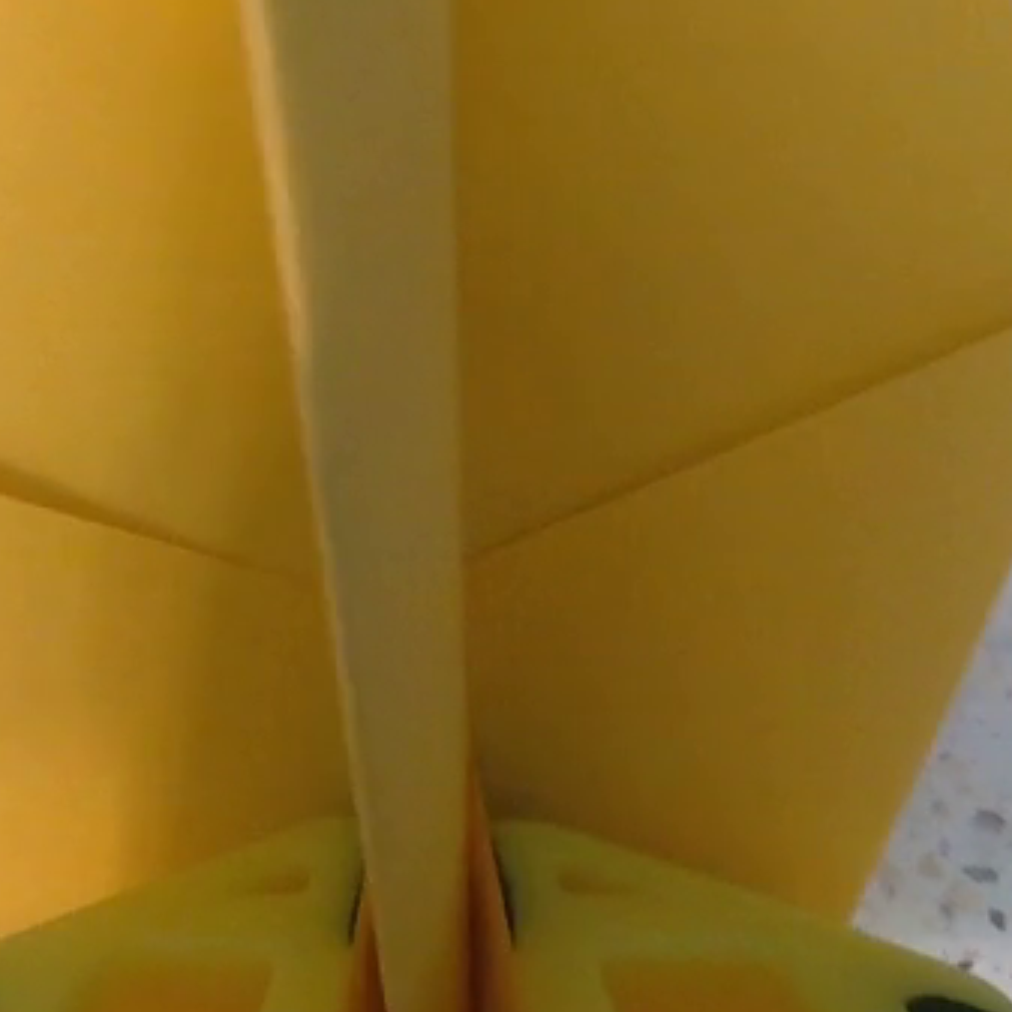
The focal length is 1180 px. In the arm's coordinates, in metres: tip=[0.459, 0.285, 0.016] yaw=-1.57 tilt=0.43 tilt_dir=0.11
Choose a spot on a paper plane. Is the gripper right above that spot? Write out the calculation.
Paper plane: pixel (346, 304)
Going straight down, the gripper lands at: (430, 875)
Gap right in the image ≈ -0.001 m
Gap up in the image ≈ 0.042 m
Image right, in the arm's axes = (cos(yaw), sin(yaw)) = (cos(-1.57), sin(-1.57)) = (0.001, -1.000)
Image up, in the arm's axes = (-sin(yaw), cos(yaw)) = (1.000, 0.001)
Move = gap right × image right + gap up × image up = -0.001 × (0.001, -1.000) + 0.042 × (1.000, 0.001) = (0.042, 0.001) m
New position = tip + move = (0.459, 0.285) + (0.042, 0.001) = (0.501, 0.286) m
Length of the move = √(0.042² + 0.001²) = 0.042 m
Lined up (within 0.02 m)? 0.042 ≥ 0.02, so no
